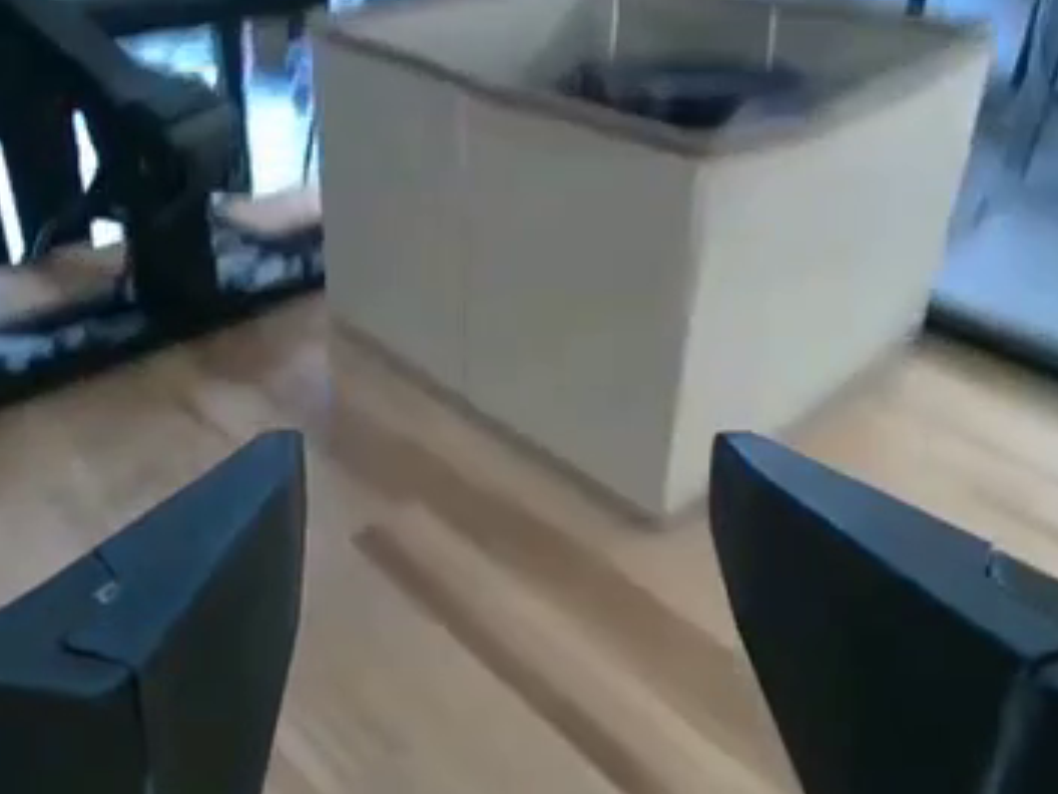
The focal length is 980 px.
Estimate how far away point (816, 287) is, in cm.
51.8
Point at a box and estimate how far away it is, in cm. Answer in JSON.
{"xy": [638, 275], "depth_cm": 45.4}
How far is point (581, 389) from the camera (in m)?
0.51
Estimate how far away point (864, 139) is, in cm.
48.8
